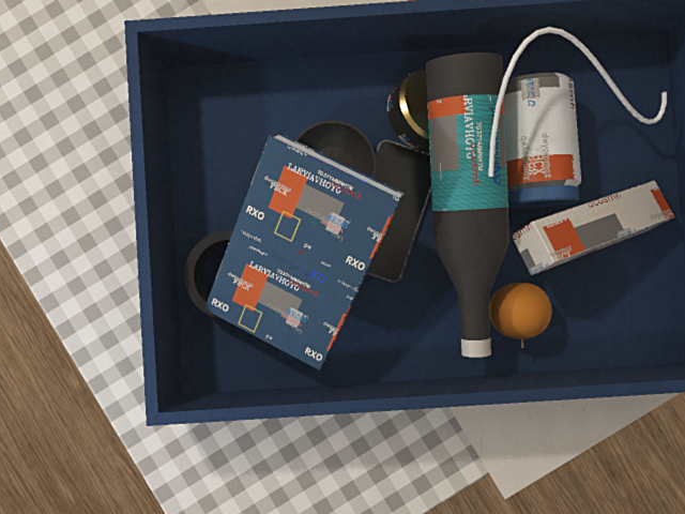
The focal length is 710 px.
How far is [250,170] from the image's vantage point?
0.816 metres

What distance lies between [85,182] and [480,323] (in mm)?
472

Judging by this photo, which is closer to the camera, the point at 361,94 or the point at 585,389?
the point at 585,389

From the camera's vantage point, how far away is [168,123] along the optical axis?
0.817m

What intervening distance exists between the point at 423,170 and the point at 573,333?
25.0 cm

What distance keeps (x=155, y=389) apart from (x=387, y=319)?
0.269 metres

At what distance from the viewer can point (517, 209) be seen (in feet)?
2.680

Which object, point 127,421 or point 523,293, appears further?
point 127,421

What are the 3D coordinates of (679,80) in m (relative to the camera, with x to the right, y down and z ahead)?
(0.374, -0.196, 0.802)

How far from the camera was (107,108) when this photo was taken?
82.0cm

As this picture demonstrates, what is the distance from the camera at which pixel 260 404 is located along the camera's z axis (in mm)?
703

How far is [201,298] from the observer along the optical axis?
0.762 m

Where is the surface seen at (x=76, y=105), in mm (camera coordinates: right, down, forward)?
(-309, -176, 820)

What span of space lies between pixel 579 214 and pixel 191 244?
42.3cm

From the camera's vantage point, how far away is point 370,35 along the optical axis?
0.763m

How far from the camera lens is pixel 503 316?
757mm
